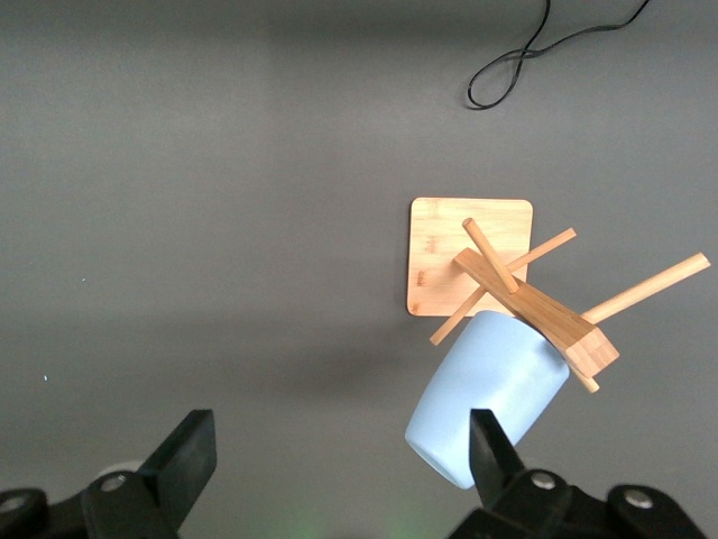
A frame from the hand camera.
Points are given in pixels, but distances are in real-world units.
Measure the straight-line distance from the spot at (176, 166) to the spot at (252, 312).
8.6 inches

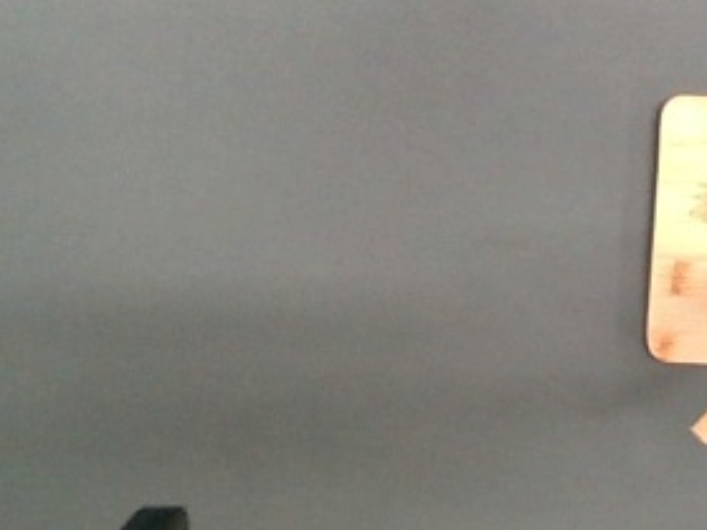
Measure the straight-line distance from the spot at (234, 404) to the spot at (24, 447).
5.6 inches

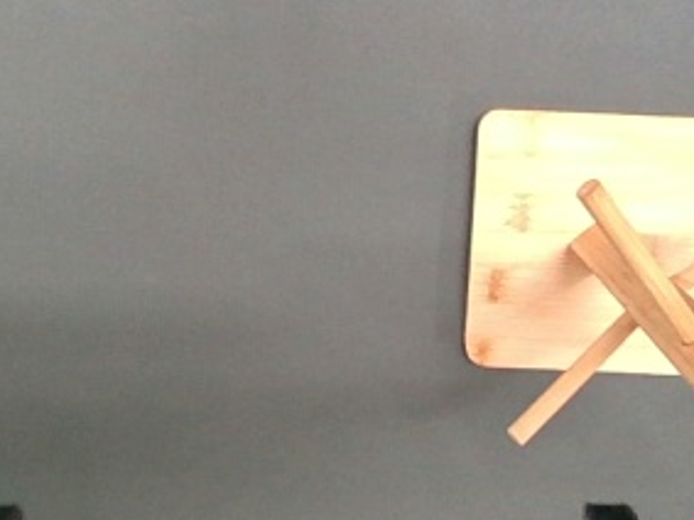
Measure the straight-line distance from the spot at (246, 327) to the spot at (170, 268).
2.4 inches

